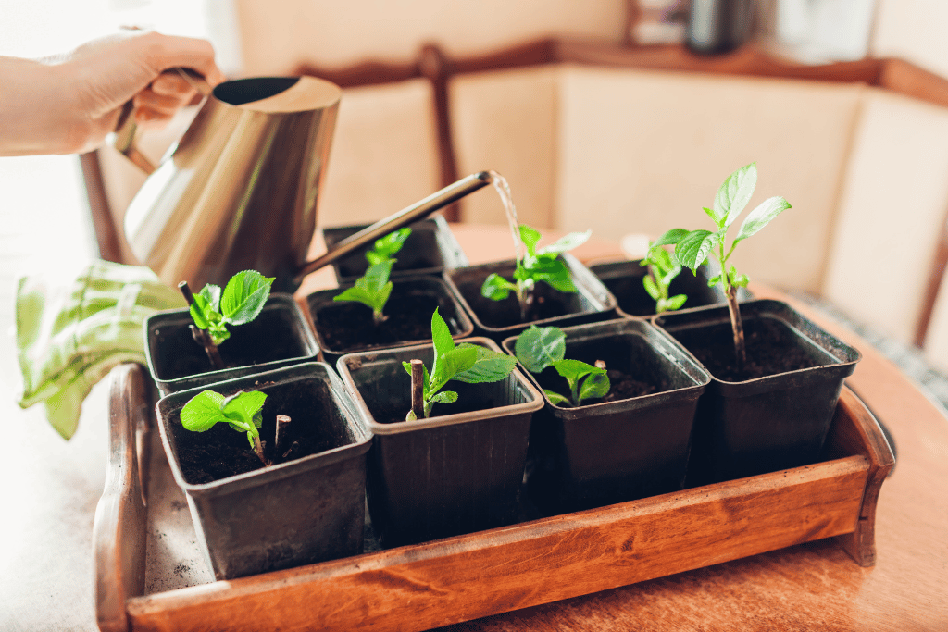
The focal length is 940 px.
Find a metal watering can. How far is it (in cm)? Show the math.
Pixel: (249, 186)
Endpoints: (127, 211), (485, 171)
Apparent size = √((485 − 127)² + (211 − 171)²) = 360 px
Actual size ≈ 22.1 cm
Depth = focal length × actual size ÷ apparent size = 940 × 22.1 ÷ 360 = 57.7 cm
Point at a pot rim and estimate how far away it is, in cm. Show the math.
Pixel: (278, 468)
Endpoints: (166, 455), (359, 417)
Apparent size = √((359 − 166)² + (455 − 417)²) = 197 px
Actual size ≈ 8.6 cm
Depth = focal length × actual size ÷ apparent size = 940 × 8.6 ÷ 197 = 41.0 cm
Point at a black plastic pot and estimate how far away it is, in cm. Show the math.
Pixel: (282, 489)
Endpoints: (230, 578), (328, 365)
Apparent size = √((328 − 230)² + (578 − 365)²) = 234 px
Actual size ≈ 10.6 cm
Depth = focal length × actual size ÷ apparent size = 940 × 10.6 ÷ 234 = 42.6 cm
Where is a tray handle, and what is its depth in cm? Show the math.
Pixel: (878, 471)
Endpoints: (852, 390), (868, 565)
Apparent size = √((868 − 852)² + (565 − 390)²) = 176 px
Actual size ≈ 9.4 cm
Depth = focal length × actual size ÷ apparent size = 940 × 9.4 ÷ 176 = 50.2 cm
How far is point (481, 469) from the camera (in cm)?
44.9
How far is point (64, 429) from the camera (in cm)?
57.1
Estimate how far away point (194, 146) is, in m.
0.573
